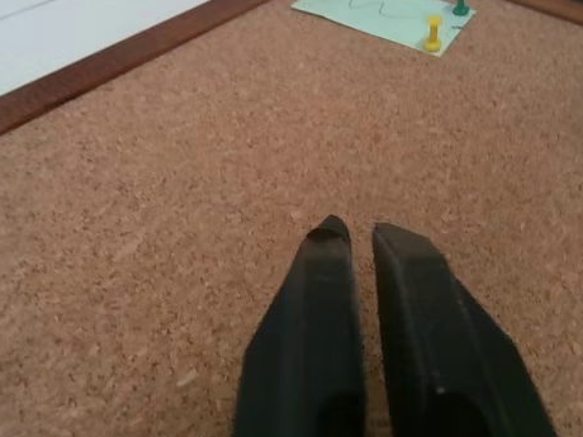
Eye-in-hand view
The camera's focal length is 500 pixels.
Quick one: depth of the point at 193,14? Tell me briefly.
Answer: Close to 21.9 cm.
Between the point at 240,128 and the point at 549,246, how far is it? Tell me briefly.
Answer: 10.2 cm
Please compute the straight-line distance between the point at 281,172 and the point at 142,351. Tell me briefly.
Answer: ~6.6 cm
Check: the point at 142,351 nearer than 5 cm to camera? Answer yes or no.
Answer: No.
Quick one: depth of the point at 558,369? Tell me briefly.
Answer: Somewhere near 11.2 cm.
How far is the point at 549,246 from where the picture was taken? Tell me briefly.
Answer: 13.5 cm.
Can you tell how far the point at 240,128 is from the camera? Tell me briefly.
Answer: The point at 240,128 sits about 16.9 cm away.
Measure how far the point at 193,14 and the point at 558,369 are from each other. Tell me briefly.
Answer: About 19.4 cm, straight-line.
